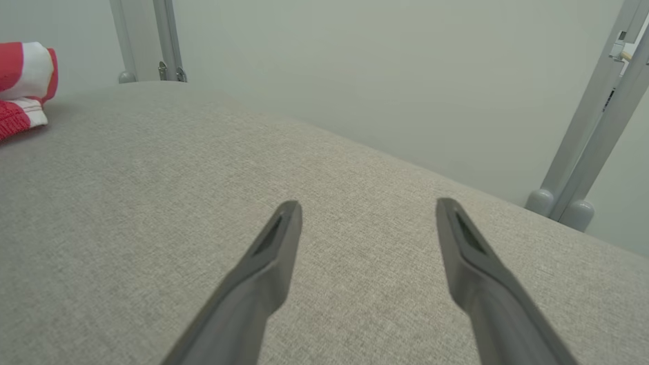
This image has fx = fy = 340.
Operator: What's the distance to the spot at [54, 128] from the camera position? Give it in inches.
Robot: 13.6 in or so.
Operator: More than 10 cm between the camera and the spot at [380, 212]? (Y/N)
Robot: Y
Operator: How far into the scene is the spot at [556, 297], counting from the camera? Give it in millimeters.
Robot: Roughly 192 mm.
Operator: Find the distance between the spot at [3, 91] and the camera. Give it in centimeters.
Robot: 31.9 cm from the camera.
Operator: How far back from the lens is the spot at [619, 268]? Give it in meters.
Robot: The depth is 0.221 m.
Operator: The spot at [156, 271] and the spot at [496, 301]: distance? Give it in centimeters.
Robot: Around 18.6 cm.
